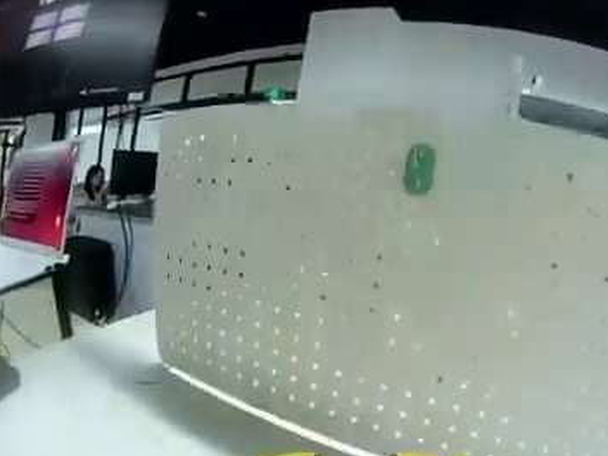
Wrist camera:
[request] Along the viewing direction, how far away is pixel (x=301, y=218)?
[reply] 0.363 m
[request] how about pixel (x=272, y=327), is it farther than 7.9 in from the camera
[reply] yes
